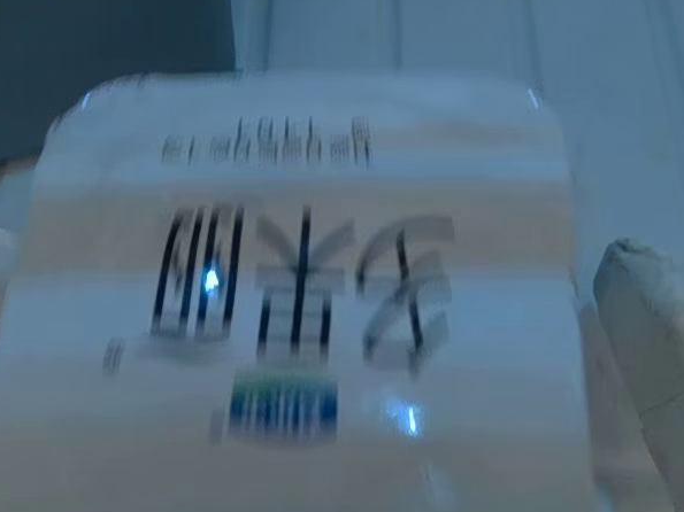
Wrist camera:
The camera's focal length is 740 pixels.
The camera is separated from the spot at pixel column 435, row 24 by 19.3 centimetres.
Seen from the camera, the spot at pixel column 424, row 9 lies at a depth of 19.5 centimetres.
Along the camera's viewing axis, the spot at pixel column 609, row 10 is 19.2 centimetres out.
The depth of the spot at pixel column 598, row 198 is 16.8 centimetres.
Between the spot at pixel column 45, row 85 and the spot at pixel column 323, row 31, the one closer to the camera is the spot at pixel column 45, row 85.
